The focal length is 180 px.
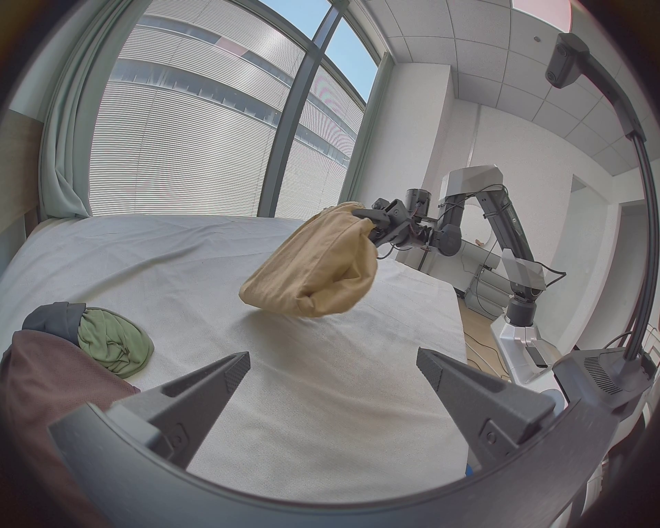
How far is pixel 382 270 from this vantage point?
0.874 m

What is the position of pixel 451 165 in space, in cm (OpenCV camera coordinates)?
(176.1, -142.7, 205.2)

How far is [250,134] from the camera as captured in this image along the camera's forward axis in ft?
3.564

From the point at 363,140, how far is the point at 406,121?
59.4 centimetres

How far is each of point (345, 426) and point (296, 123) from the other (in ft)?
5.759

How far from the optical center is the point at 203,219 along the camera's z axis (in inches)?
33.64

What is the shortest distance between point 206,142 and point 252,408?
137.1 cm

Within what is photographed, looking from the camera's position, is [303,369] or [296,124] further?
[296,124]

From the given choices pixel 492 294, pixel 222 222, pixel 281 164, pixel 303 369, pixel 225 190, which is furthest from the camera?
pixel 492 294

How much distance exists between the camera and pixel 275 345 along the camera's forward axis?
0.295m

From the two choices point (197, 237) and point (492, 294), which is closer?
point (197, 237)

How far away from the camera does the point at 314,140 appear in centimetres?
147.0

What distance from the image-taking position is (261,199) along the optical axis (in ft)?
4.750

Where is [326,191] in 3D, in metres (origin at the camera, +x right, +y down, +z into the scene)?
(-0.044, -0.816, 1.914)

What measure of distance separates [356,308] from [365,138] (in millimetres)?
2146

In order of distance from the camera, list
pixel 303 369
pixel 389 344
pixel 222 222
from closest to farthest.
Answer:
1. pixel 303 369
2. pixel 389 344
3. pixel 222 222

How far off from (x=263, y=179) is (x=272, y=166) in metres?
0.135

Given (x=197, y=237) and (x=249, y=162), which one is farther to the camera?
(x=249, y=162)

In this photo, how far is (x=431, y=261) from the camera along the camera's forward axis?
2432 mm

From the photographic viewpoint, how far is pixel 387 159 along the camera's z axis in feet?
6.163

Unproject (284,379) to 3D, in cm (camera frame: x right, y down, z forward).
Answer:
(-7.0, 17.7, 24.0)

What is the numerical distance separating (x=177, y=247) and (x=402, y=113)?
2.556 metres

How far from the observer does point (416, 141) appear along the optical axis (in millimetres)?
1686
